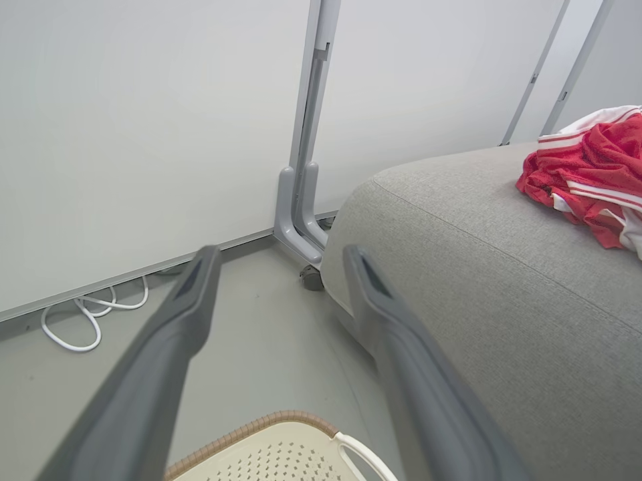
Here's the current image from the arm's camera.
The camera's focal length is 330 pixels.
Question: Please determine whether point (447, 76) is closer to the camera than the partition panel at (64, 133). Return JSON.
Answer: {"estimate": false}

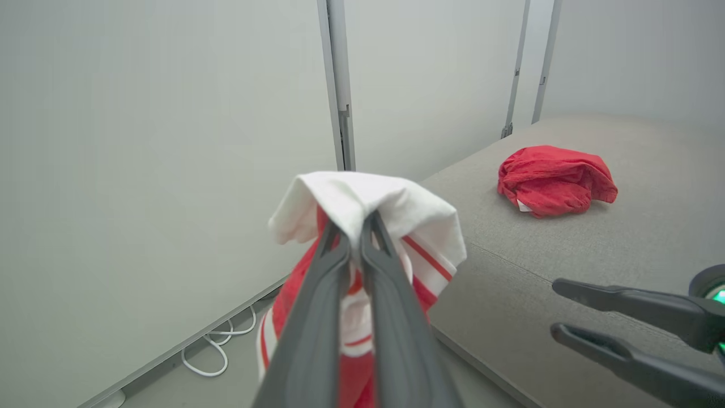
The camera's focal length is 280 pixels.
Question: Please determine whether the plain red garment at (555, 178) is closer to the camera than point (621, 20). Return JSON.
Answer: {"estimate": true}

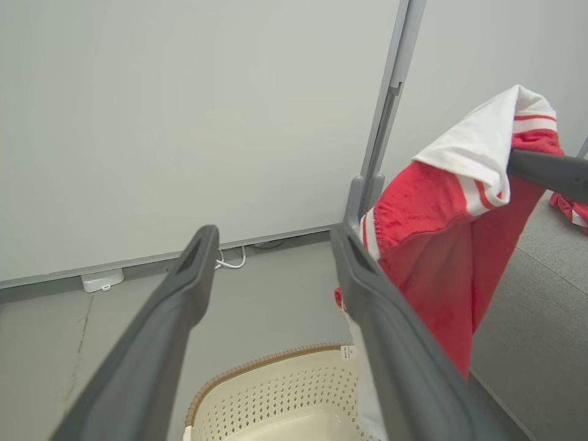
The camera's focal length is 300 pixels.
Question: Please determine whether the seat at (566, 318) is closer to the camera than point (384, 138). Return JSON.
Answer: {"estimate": true}

